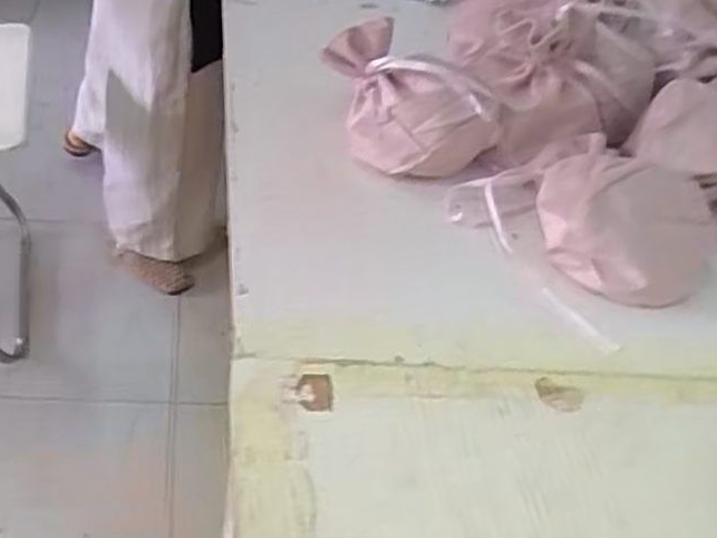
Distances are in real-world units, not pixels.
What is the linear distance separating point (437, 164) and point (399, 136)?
0.118ft

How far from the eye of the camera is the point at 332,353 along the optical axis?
49.5 centimetres

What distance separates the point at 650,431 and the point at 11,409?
1066 mm

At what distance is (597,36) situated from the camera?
661 millimetres

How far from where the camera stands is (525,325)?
53.8cm

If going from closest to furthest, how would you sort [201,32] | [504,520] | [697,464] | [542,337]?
[504,520]
[697,464]
[542,337]
[201,32]

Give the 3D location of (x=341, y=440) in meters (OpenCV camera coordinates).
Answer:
(-0.009, 0.088, 0.446)

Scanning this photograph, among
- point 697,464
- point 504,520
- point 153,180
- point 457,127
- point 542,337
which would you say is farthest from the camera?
point 153,180

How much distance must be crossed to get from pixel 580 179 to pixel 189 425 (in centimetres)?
87.5

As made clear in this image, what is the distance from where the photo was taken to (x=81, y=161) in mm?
1730

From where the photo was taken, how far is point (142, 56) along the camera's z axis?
1.271 m

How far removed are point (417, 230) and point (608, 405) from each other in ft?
0.555

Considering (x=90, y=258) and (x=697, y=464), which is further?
(x=90, y=258)

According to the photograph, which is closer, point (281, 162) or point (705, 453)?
point (705, 453)

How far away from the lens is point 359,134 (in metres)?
0.645

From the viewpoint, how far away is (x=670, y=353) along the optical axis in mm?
551

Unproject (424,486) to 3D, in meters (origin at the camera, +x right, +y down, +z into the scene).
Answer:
(0.031, 0.107, 0.437)

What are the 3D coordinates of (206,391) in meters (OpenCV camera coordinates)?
(-0.240, 0.193, 1.336)

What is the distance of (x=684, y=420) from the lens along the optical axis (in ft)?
1.669

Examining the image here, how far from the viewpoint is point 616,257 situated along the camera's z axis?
0.559 meters

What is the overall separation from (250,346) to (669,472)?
0.754 ft

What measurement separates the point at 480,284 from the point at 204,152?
901mm

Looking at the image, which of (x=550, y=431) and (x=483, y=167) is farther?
(x=483, y=167)
